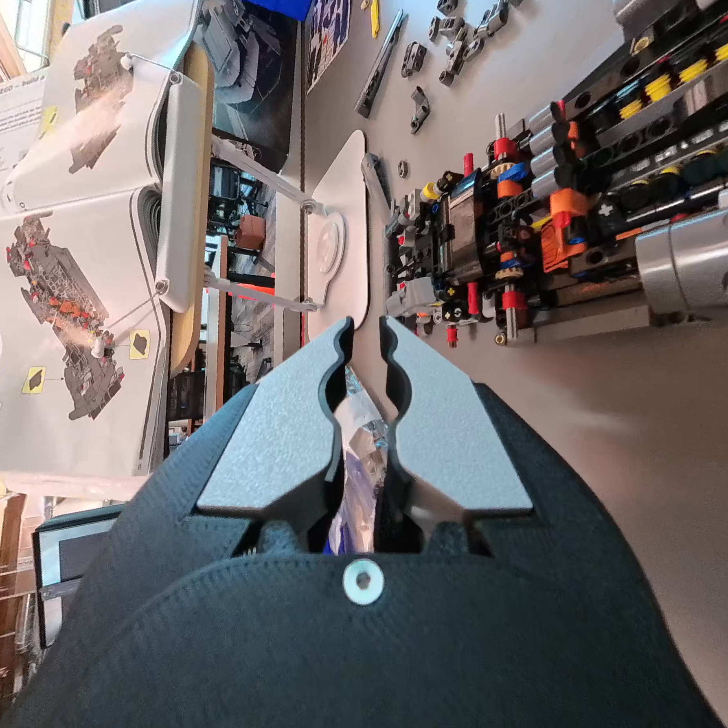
Query: Is distance camera to the spot at pixel (614, 490) smaller than 20 cm?
Result: Yes
Query: How far apart, point to point, are the spot at pixel (359, 44) and the spot at pixel (461, 94)?
Result: 24 cm
Query: distance camera the spot at pixel (61, 141)
Result: 31 cm
Query: What distance separates the spot at pixel (388, 276) from the camera?
Result: 23 cm
Query: Next, the distance between the spot at pixel (614, 490) and the spot at pixel (669, 278).
Result: 9 cm
